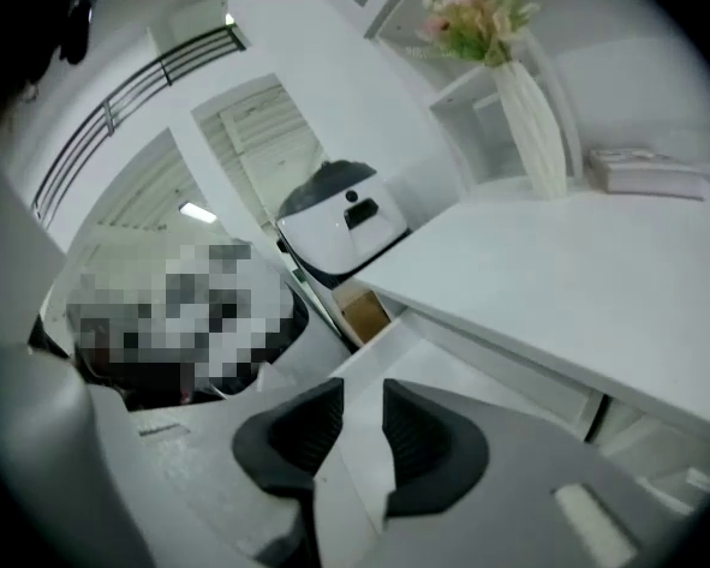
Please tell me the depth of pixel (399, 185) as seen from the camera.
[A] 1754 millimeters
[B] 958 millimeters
B
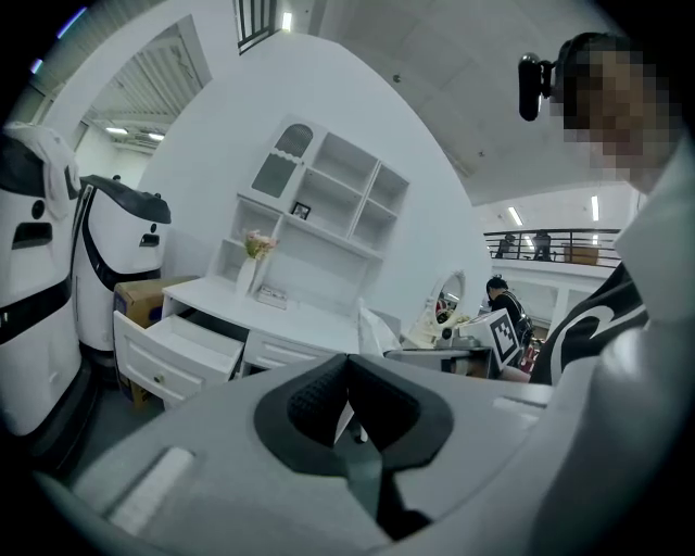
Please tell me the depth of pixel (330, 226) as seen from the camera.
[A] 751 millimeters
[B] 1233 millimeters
B
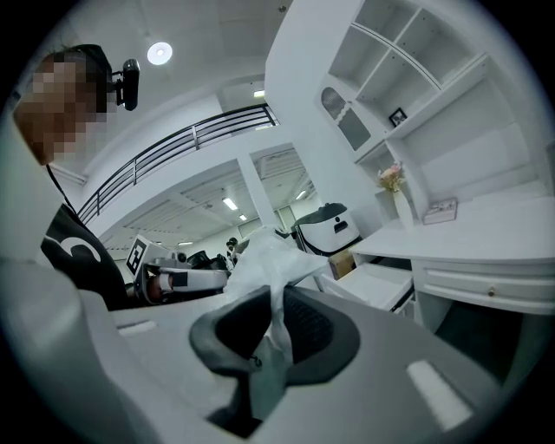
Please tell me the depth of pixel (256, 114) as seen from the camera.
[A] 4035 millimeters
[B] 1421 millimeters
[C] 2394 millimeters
C
